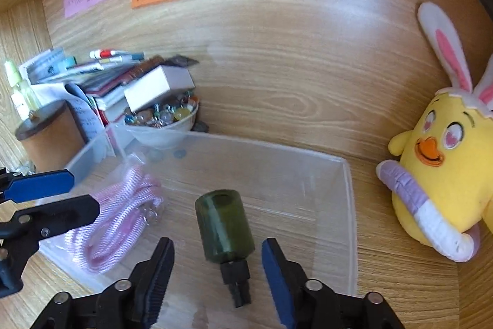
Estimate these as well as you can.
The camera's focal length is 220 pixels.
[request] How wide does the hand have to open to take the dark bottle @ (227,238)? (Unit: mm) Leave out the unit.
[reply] 40
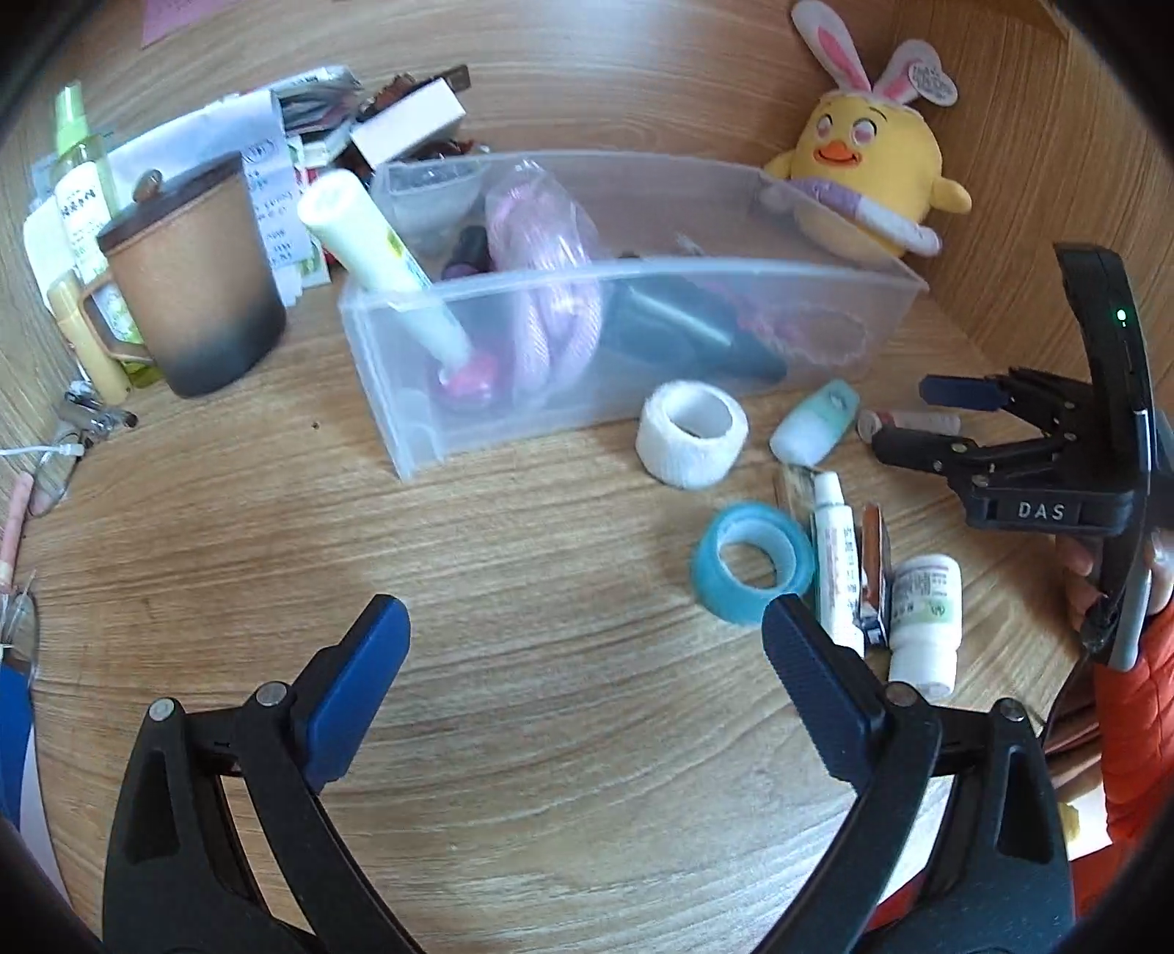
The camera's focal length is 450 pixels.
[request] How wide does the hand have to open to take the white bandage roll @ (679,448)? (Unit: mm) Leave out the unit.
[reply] 39
